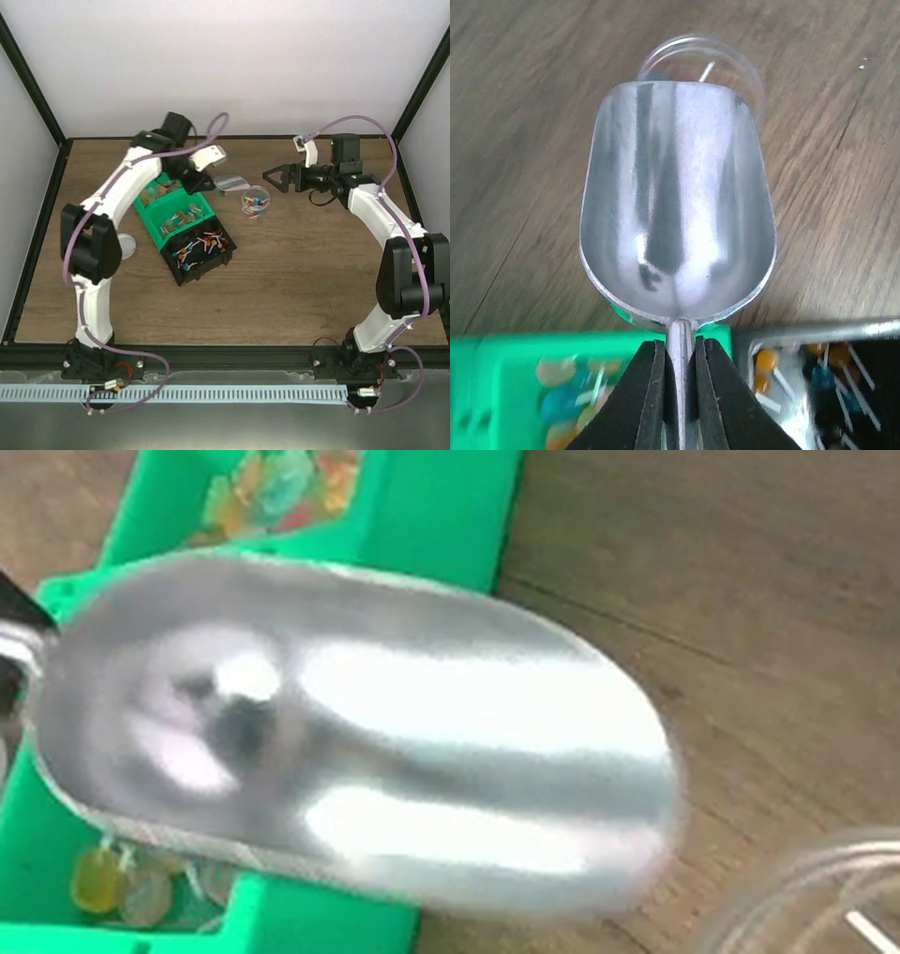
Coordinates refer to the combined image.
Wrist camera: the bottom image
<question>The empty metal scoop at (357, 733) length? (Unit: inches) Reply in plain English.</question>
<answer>Based on the photo, the length of the empty metal scoop at (357, 733) is estimated at 5 inches.</answer>
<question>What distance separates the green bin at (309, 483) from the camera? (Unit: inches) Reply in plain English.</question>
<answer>From where the picture was taken, the green bin at (309, 483) is about 19 inches away.</answer>
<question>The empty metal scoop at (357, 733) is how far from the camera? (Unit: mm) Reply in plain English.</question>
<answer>The distance from the camera to the empty metal scoop at (357, 733) is 222 millimeters.</answer>
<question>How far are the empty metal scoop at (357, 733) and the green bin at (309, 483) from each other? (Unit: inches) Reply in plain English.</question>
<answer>The actual distance between the empty metal scoop at (357, 733) and the green bin at (309, 483) is close to 11 inches.</answer>
